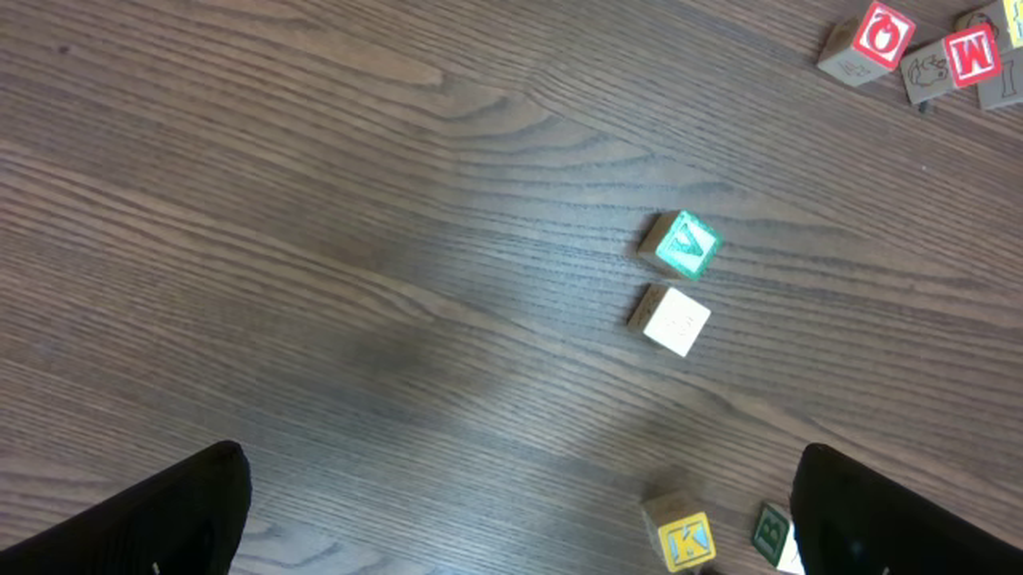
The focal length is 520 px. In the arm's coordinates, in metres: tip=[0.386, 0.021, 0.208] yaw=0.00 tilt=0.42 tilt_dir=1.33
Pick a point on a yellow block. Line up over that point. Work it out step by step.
Yellow block: at (688, 542)
Where the gripper would land: (472, 328)
Offset right in the image ≈ 0.124 m
Offset up in the image ≈ -0.120 m
Image right, in the arm's axes = (cos(yaw), sin(yaw)) = (cos(0.00), sin(0.00)) = (1.000, 0.000)
Image up, in the arm's axes = (-sin(yaw), cos(yaw)) = (0.000, 1.000)
Move = offset right × image right + offset up × image up = 0.124 × (1.000, 0.000) + (-0.120) × (0.000, 1.000) = (0.124, -0.120) m
New position = tip + move = (0.386, 0.021) + (0.124, -0.120) = (0.510, -0.099) m
Distance to move = √(0.124² + (-0.120)²) = 0.173 m
Lined up before moving (within 0.02 m)? 0.173 ≥ 0.02, so no
